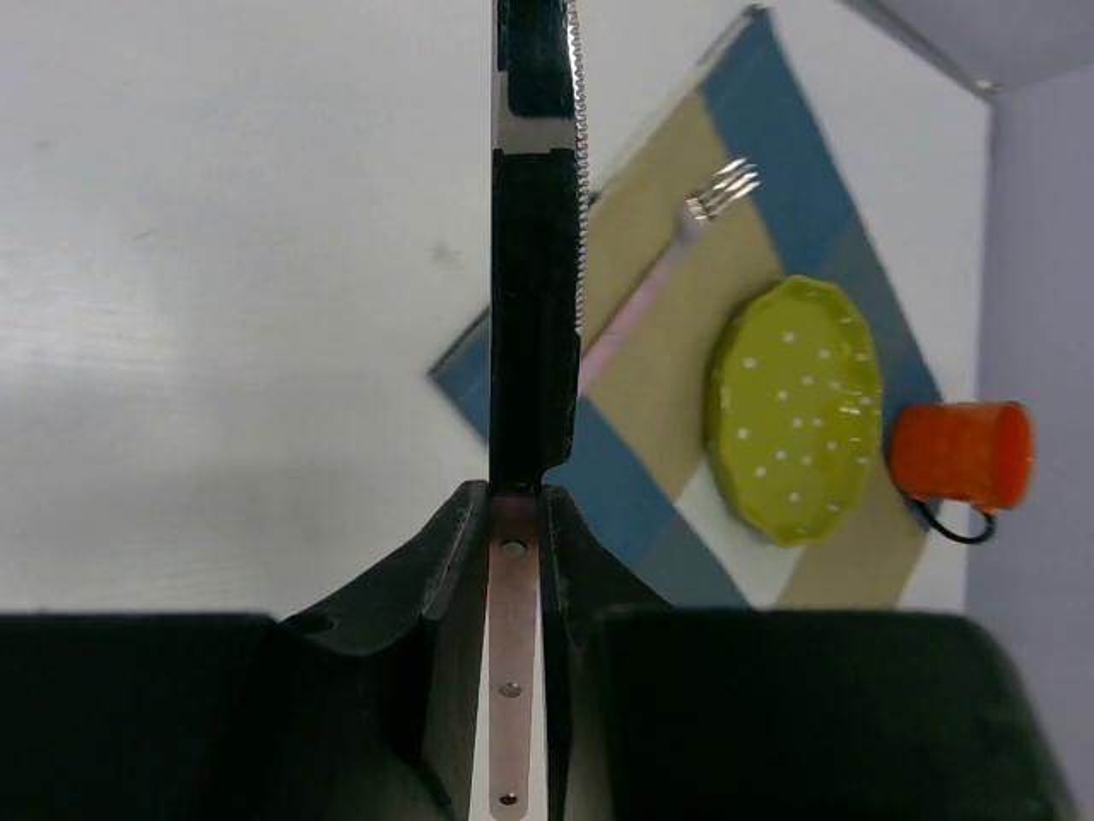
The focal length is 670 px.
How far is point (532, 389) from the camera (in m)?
0.125
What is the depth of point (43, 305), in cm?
24.0
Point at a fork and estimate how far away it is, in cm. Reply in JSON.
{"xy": [739, 178], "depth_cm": 45.4}
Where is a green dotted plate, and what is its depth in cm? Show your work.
Pixel: (795, 380)
Edges: (794, 276), (794, 544)
Size in the image = 544 - 276 = 268 px
Physical size ~ 19.2 cm
Depth = focal length * physical size / size in the image = 670 * 19.2 / 268 = 48.0 cm
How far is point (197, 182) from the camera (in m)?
0.268
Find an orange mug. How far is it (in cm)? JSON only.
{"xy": [966, 452], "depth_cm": 52.9}
